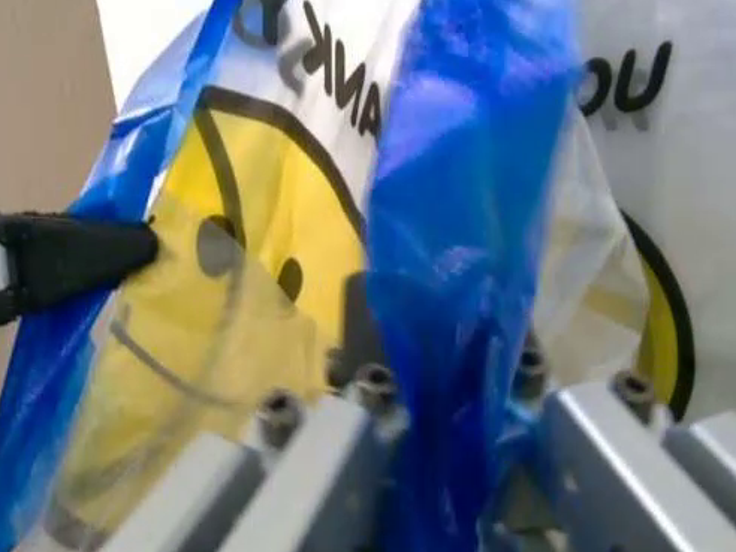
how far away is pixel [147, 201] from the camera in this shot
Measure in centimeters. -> It's roughly 14.4 centimeters from the lens.
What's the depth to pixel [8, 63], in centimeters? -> The camera is 172.6 centimeters from pixel [8, 63].
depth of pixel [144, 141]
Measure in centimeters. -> Depth: 14.3 centimeters.
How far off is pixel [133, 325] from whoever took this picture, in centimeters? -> Maybe 14.5 centimeters.
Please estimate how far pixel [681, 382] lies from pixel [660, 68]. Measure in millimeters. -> I'd say 91 millimeters.
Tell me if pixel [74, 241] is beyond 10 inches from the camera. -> no
